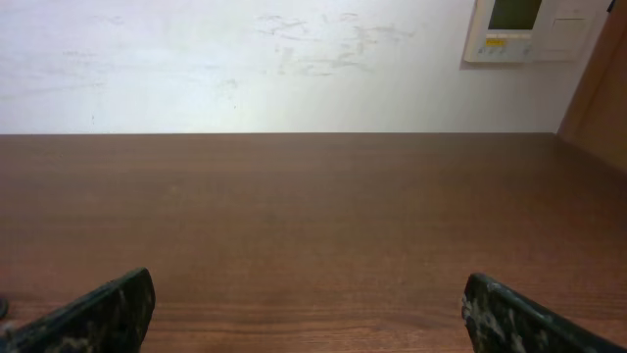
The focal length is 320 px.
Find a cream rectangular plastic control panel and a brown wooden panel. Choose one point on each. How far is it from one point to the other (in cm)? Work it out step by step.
Cream rectangular plastic control panel: at (530, 28), depth ~ 54.1 cm
Brown wooden panel: at (599, 93), depth ~ 56.7 cm
Gap in the image plane ~ 17.6 cm
Depth gap = 56.7 - 54.1 = 2.6 cm
Straight-line distance = sqrt(gap in the image plane**2 + depth gap**2) = sqrt(17.6**2 + 2.6**2) = 17.8 cm
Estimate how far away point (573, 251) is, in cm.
35.1
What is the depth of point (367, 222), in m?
0.390
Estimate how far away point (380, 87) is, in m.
0.588
